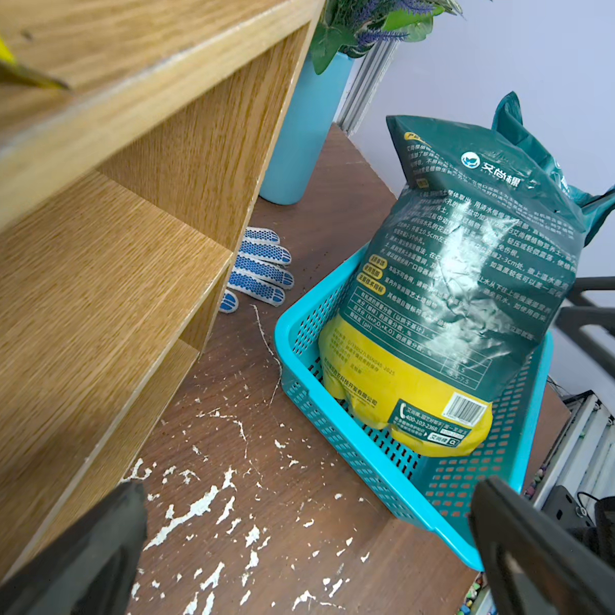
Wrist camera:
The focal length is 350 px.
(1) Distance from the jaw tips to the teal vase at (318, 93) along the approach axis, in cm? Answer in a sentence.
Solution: To be level with the teal vase at (318, 93), the gripper must still advance 42.5 centimeters.
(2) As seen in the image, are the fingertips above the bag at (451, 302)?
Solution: No.
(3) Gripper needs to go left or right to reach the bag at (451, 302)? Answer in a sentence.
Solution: Relative to my fingers, the bag at (451, 302) is on my right.
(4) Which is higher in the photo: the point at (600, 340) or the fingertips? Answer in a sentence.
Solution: The point at (600, 340) is higher in the photo.
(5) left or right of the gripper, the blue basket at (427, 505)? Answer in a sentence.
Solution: The lateral correction needed for the blue basket at (427, 505) is to the right.
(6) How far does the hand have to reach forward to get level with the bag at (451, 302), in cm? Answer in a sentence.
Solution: The gripper's remaining advance to be level with the bag at (451, 302) is 20.7 centimeters.
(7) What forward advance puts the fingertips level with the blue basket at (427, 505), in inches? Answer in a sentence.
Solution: Along the tool axis, the blue basket at (427, 505) sits beyond the tool tip by 4.6 inches.
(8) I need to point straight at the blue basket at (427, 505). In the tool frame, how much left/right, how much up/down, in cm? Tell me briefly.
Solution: You'd move 10.1 centimeters right and 17.2 centimeters down.
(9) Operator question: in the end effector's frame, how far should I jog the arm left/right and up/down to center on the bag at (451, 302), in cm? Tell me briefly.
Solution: It's 13.0 centimeters right and 4.7 centimeters down.
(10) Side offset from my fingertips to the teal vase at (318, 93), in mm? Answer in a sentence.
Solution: Lining my fingers up with the teal vase at (318, 93) takes a sideways move of 20 millimeters right.
